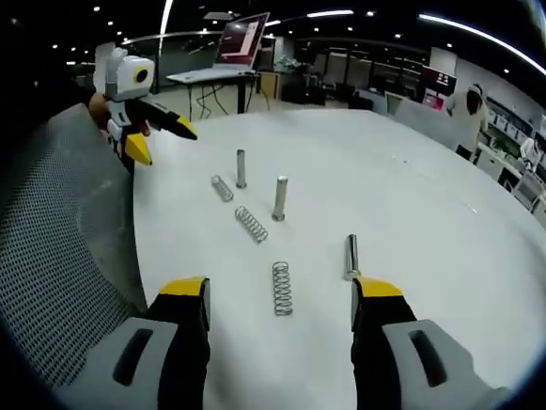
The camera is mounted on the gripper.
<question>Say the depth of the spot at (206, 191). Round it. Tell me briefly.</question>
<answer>The range from the camera to the spot at (206, 191) is 0.29 metres.</answer>
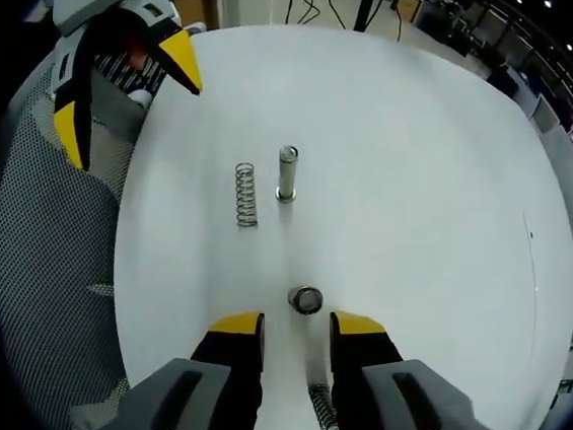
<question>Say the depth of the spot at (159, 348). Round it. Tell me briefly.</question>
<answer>The range from the camera to the spot at (159, 348) is 0.13 metres.</answer>
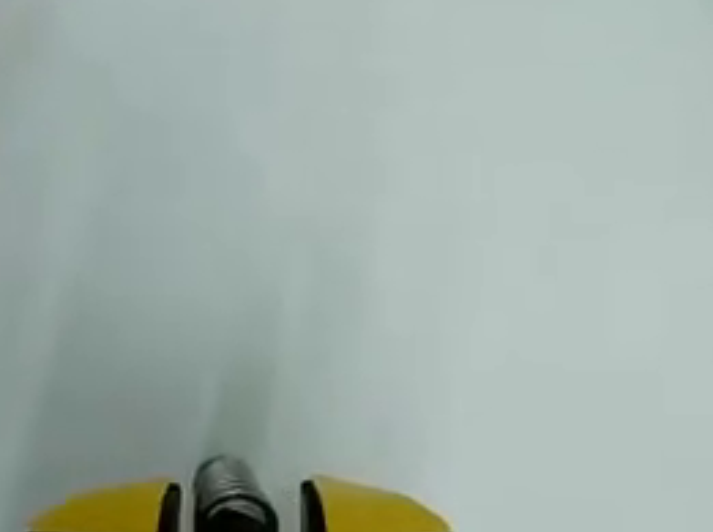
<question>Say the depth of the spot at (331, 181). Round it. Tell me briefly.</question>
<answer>The range from the camera to the spot at (331, 181) is 0.18 metres.</answer>
